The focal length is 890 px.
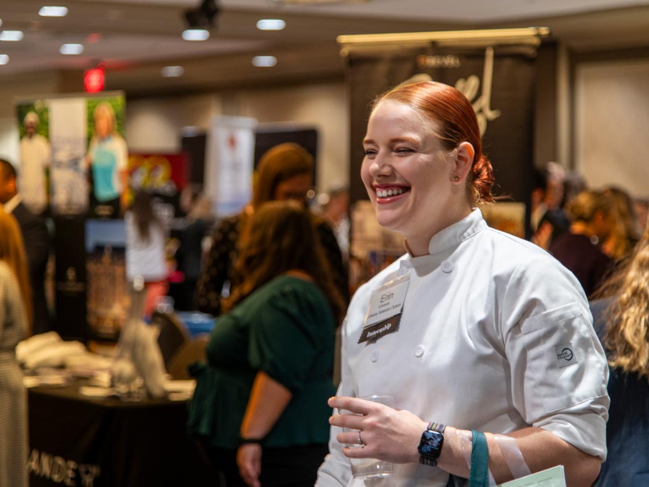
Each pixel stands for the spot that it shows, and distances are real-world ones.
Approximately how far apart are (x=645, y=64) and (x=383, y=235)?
6.92 meters

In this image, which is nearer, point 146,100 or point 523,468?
point 523,468

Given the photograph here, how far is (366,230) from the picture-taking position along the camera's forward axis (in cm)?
381

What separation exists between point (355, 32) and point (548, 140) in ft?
8.87

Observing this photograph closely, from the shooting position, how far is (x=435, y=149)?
4.81ft

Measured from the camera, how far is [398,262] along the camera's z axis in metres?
1.65

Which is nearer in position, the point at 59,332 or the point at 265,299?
the point at 265,299

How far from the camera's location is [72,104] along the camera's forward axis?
4.73m

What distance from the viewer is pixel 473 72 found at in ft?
11.6

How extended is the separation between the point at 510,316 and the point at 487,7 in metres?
7.27

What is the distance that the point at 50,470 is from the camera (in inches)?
144

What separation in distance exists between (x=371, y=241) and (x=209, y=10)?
330 centimetres

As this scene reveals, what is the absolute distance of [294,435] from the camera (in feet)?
9.32

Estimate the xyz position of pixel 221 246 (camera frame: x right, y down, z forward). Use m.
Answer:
(-0.49, 0.02, 4.22)

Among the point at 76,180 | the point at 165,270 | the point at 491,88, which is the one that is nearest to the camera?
the point at 491,88

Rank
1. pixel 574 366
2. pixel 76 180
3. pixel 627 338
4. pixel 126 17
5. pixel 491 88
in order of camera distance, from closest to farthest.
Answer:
pixel 574 366 < pixel 627 338 < pixel 491 88 < pixel 76 180 < pixel 126 17

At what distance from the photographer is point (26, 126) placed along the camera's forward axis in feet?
13.8

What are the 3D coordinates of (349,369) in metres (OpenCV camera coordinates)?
(0.05, 0.24, 1.66)

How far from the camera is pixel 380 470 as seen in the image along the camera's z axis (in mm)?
1447

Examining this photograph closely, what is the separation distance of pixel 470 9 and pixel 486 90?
5.04 m

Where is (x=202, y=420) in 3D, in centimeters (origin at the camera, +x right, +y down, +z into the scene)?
(-41, 59, 298)

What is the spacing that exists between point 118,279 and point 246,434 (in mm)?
2529
